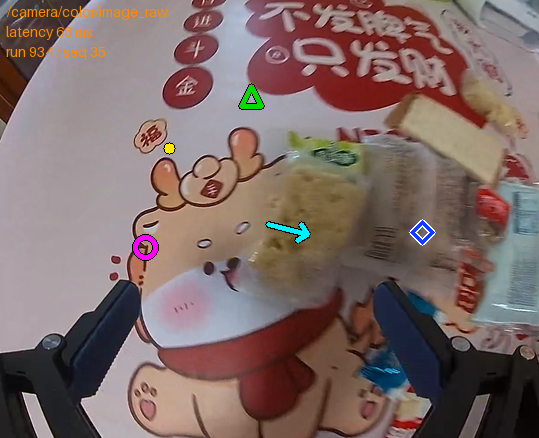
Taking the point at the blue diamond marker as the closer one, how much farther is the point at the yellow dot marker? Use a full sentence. Depth-wise, the point at the yellow dot marker exceeds the point at the blue diamond marker by 6.3 cm.
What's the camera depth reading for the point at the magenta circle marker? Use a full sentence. The distance from the camera to the point at the magenta circle marker comes out to 20.0 cm.
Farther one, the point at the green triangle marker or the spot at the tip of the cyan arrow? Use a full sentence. When the point at the green triangle marker and the spot at the tip of the cyan arrow are compared by camera distance, the farther is the point at the green triangle marker.
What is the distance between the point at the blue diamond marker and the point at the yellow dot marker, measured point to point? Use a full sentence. The actual distance between the point at the blue diamond marker and the point at the yellow dot marker is close to 21.0 cm.
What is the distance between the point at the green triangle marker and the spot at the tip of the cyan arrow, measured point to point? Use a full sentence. The point at the green triangle marker and the spot at the tip of the cyan arrow are 14.8 cm apart.
